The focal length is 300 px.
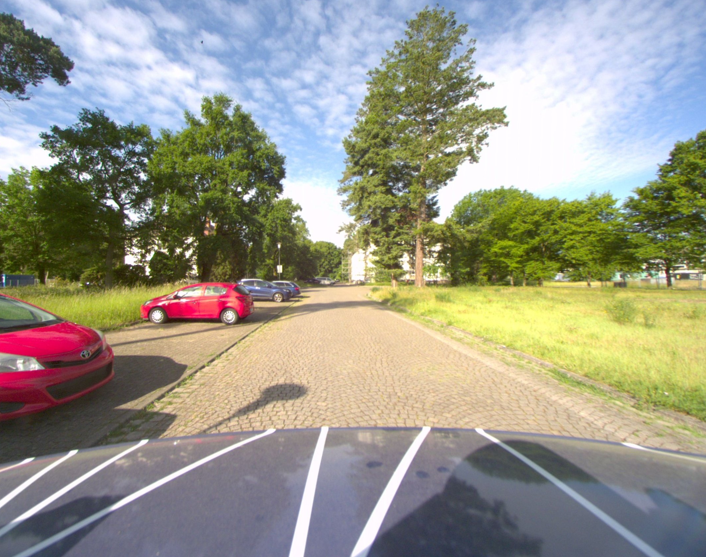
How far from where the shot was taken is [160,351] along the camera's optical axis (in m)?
6.92

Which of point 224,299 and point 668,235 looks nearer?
point 224,299

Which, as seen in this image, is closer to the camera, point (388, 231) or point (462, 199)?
point (388, 231)

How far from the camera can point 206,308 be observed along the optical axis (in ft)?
32.8

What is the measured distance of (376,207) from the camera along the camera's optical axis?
30873 mm

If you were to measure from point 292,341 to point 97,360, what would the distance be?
4.63m

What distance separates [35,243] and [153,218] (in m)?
26.1

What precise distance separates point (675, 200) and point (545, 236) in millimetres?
12500

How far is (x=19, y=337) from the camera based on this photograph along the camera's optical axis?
3.48 meters

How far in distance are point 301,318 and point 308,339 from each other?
4438 millimetres

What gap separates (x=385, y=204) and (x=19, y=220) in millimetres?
43911

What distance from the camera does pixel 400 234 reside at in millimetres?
33176

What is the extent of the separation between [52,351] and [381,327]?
26.6 ft

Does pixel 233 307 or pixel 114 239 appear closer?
pixel 233 307

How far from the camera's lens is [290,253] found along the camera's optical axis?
73805mm

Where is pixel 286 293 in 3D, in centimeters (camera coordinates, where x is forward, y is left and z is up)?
(2054, 474, -102)

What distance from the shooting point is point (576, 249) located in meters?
31.9

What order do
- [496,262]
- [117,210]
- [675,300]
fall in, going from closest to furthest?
[675,300] → [117,210] → [496,262]

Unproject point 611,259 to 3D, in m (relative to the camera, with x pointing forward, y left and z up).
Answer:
(33.42, -26.09, 2.00)

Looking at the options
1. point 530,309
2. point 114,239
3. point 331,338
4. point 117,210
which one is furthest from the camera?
point 117,210

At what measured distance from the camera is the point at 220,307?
10.1m

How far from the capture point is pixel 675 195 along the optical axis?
2235 cm

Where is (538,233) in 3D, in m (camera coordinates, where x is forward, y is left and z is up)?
(37.63, -21.49, 5.23)
